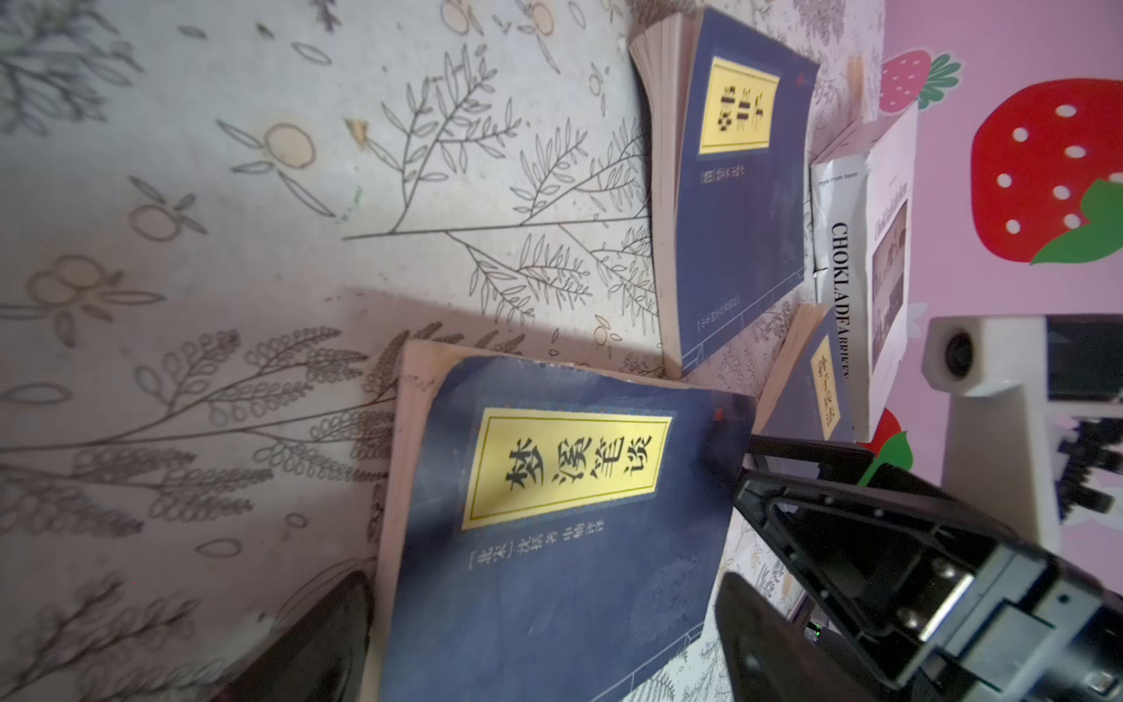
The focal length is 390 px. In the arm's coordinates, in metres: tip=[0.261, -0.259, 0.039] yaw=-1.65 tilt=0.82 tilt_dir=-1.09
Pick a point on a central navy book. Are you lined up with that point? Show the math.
Central navy book: at (547, 547)
Spot straight below the gripper: (493, 562)
Offset right in the image: about 0.020 m
Offset up in the image: about -0.003 m
Image right, in the arm's axes = (cos(yaw), sin(yaw)) = (cos(-1.65), sin(-1.65)) = (-0.079, -0.997)
Image up, in the arm's axes = (-sin(yaw), cos(yaw)) = (0.997, -0.079)
Move = offset right * image right + offset up * image up = 0.020 * (-0.079, -0.997) + (-0.003) * (0.997, -0.079) = (-0.005, -0.020) m
Goal = tip + move = (0.261, -0.259) + (-0.005, -0.020) = (0.256, -0.279) m
Length of the move = sqrt((-0.005)^2 + (-0.020)^2) = 0.021 m
Lined up (within 0.02 m)? 0.021 >= 0.02, so no
